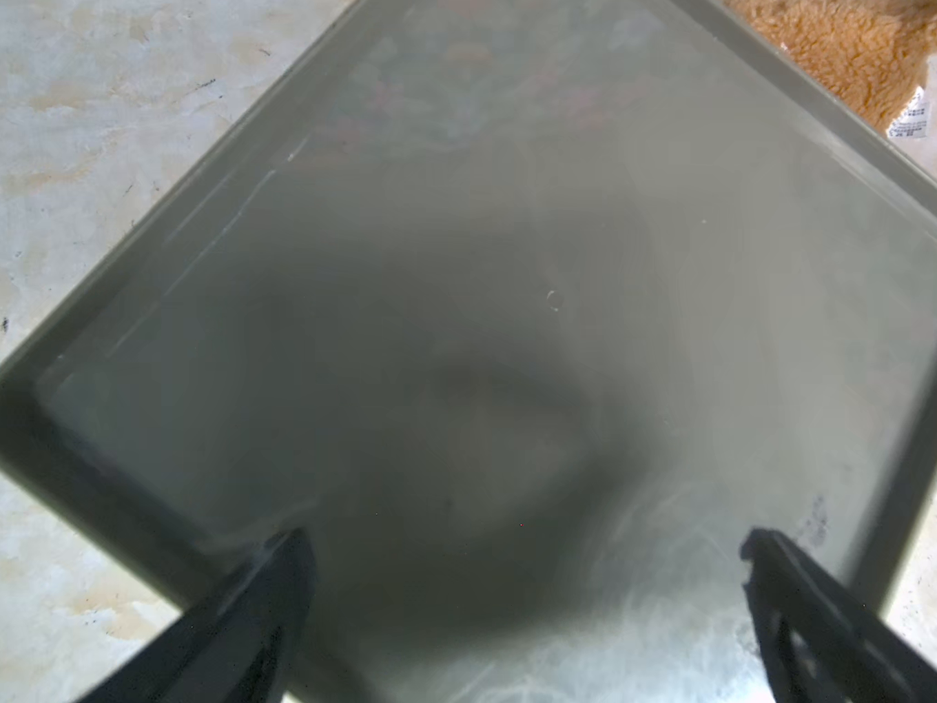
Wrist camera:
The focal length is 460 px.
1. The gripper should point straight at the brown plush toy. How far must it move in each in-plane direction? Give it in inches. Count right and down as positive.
+6.9, -3.8
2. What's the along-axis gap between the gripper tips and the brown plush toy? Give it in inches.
8.7
